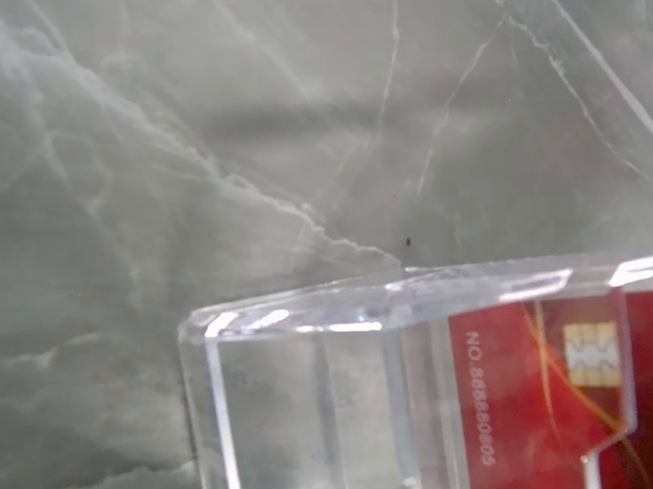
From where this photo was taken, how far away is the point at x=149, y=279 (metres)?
about 0.108 metres
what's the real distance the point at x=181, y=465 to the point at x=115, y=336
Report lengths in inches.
about 1.2 inches
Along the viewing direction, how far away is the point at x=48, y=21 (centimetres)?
about 10.4 centimetres
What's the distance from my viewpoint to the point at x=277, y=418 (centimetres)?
about 11.5 centimetres
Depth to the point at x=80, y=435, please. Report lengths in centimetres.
about 9.9 centimetres
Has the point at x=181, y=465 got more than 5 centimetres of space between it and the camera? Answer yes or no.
yes
